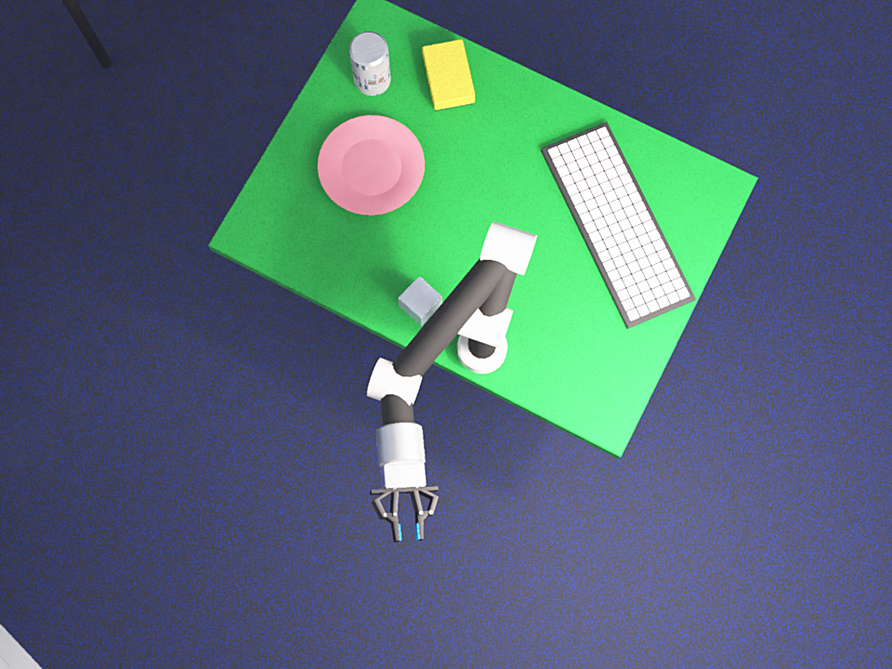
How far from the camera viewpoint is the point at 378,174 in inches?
82.93

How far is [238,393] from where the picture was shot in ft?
9.02

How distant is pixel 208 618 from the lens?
2624mm

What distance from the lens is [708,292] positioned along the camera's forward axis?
2.81m

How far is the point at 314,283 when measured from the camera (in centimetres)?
206.1

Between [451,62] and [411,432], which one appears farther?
[451,62]

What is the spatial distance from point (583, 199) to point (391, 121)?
0.37 meters

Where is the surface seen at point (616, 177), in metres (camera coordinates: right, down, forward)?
(0.300, -0.275, 2.091)

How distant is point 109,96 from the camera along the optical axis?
9.618 ft

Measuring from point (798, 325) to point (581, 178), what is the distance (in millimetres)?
948

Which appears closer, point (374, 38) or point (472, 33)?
point (374, 38)

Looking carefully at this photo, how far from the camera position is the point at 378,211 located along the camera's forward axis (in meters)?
2.08

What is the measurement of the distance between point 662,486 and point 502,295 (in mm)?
1059

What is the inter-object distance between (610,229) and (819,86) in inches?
45.73

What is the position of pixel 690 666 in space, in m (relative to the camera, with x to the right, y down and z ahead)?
(0.535, 0.725, 2.600)

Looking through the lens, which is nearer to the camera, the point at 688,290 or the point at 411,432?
the point at 411,432

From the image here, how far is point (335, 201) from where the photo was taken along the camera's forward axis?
2.08 metres
